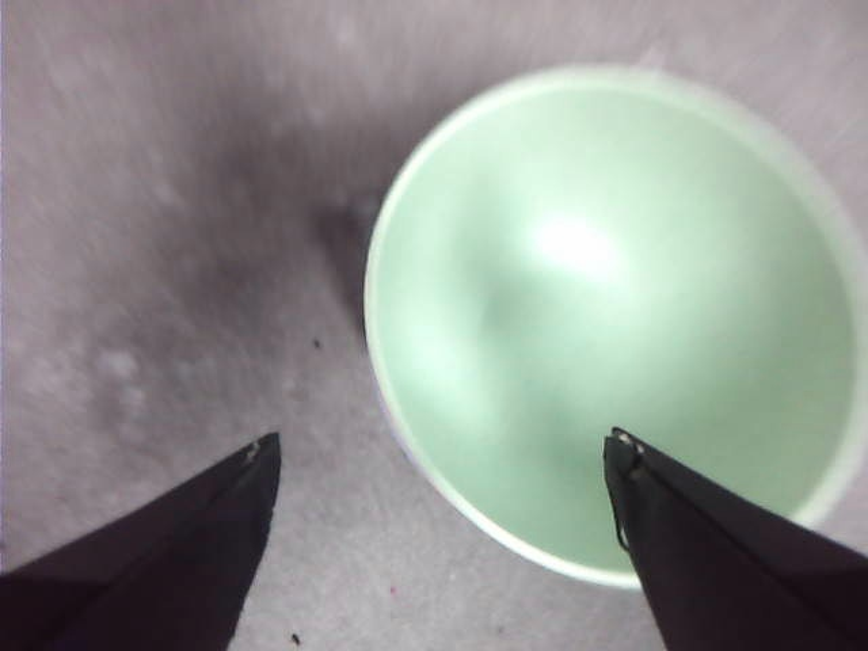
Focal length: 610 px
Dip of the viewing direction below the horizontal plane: 78°
